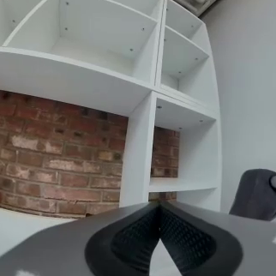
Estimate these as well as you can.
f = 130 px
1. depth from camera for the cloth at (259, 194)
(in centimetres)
15.9 centimetres
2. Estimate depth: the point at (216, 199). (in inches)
14.1 inches
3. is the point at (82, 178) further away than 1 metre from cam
no
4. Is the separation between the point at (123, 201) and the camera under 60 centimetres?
yes
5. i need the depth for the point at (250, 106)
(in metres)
0.563 metres
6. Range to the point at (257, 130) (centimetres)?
51.2 centimetres
